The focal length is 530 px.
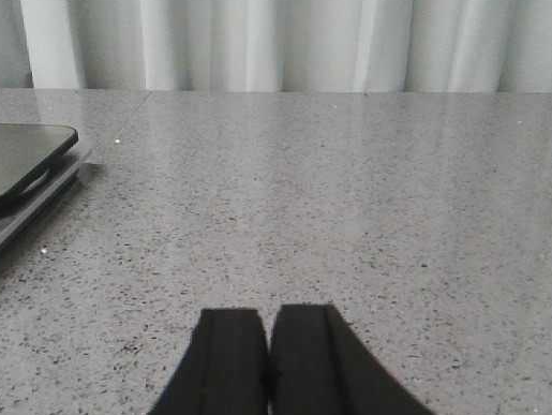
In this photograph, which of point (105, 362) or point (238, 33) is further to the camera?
point (238, 33)

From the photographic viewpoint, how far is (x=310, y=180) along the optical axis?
0.42 m

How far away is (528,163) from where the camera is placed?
463 millimetres

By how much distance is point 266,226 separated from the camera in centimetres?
34.7

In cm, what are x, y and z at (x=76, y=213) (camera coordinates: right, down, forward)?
(-13.6, 0.4, 35.7)

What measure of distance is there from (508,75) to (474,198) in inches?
15.23

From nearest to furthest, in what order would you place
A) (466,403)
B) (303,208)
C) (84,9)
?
(466,403)
(303,208)
(84,9)

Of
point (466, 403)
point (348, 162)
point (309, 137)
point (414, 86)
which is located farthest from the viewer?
point (414, 86)

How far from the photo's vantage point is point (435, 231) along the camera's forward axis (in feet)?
1.14

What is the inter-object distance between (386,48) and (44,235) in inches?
19.69

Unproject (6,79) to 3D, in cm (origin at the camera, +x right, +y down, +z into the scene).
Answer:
(-35.9, -17.0, 69.5)

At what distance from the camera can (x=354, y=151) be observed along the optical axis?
481 mm

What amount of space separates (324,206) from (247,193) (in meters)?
0.06

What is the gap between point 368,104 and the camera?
0.63m

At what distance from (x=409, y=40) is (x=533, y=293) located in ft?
1.60

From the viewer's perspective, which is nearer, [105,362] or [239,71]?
[105,362]

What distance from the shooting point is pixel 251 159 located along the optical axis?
1.505 feet

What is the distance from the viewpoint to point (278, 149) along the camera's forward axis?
483 mm

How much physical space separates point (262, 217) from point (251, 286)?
0.273 ft

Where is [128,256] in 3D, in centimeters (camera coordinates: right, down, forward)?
(-8.7, 2.9, 30.9)

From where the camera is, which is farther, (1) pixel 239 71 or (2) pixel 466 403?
(1) pixel 239 71

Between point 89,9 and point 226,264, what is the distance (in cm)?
49.1

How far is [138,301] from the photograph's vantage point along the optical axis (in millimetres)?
270
